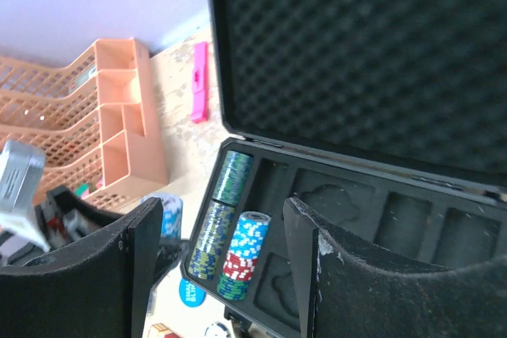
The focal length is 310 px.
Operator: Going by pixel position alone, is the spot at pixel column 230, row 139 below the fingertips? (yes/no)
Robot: No
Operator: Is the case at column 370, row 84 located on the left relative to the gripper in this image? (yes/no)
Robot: No
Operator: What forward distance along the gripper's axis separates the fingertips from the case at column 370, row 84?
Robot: 180 mm
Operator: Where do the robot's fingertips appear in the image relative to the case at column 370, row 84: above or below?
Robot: Below
